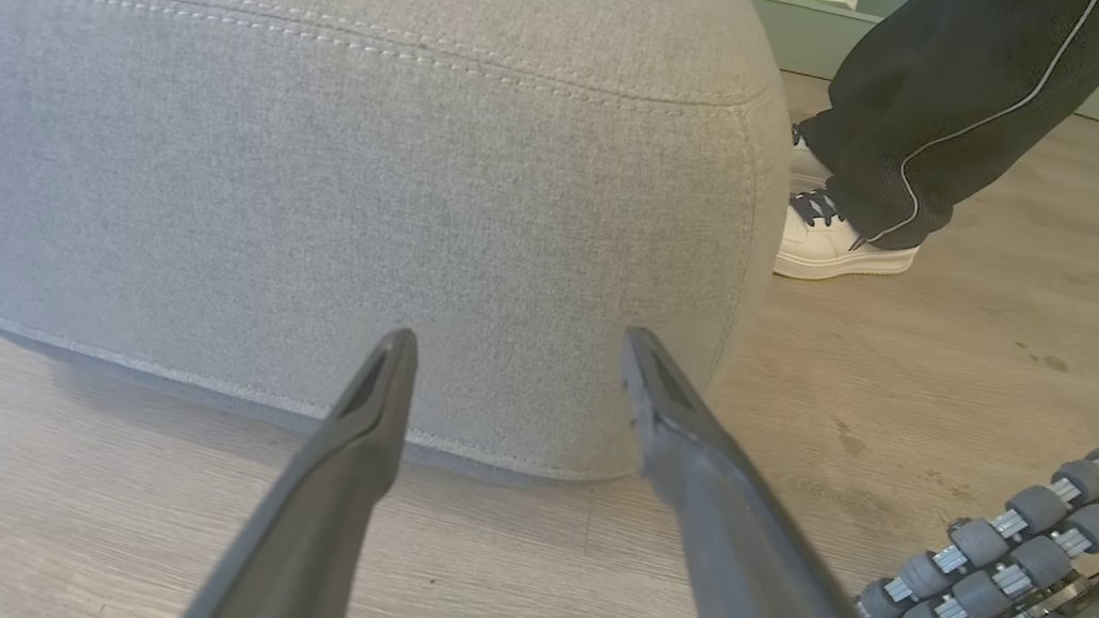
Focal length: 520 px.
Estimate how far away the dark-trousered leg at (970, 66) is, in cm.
57.7
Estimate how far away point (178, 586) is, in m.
0.339
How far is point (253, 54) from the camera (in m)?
0.198
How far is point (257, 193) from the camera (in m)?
0.221
